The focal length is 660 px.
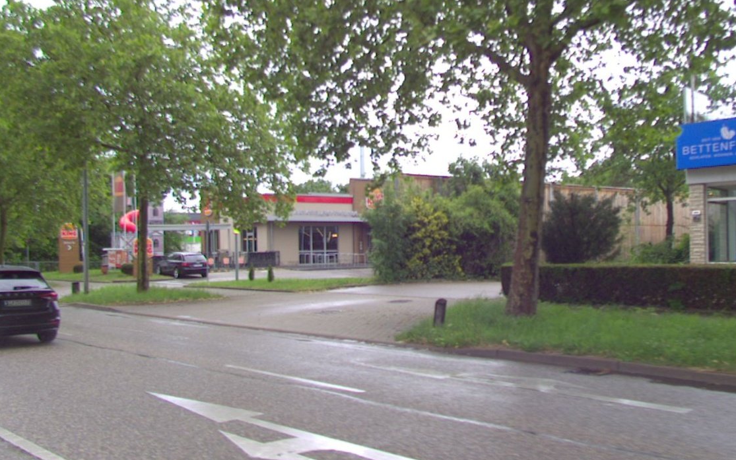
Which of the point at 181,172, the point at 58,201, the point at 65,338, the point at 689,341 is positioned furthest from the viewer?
the point at 58,201

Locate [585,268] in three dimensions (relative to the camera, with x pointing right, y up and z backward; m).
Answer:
(5.20, -0.91, -15.44)

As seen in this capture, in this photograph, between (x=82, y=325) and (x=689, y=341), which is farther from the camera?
(x=82, y=325)

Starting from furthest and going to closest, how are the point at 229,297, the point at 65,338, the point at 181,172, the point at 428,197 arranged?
the point at 428,197, the point at 229,297, the point at 181,172, the point at 65,338

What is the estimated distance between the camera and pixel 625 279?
48.3 ft

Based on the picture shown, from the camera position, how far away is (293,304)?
67.9ft

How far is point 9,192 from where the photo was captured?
114 ft

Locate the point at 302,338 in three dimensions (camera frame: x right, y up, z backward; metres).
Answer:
(-1.29, -2.11, -13.19)

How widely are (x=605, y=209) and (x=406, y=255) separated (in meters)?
11.6

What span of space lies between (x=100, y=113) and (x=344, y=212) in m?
32.1

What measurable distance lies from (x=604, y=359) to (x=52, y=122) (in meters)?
16.2

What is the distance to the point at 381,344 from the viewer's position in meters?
12.0

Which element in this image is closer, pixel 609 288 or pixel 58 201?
pixel 609 288

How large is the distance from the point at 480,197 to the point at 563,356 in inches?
812

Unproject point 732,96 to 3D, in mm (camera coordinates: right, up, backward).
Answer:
(14186, 5046, -24852)

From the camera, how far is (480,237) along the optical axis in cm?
2904

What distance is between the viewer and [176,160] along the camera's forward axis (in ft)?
69.8

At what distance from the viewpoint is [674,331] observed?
33.1ft

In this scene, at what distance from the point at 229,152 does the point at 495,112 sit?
9.42m

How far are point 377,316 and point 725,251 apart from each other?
15082 mm

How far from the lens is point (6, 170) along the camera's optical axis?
111 feet

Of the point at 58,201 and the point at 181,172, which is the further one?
the point at 58,201

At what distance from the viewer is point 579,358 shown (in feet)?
29.9
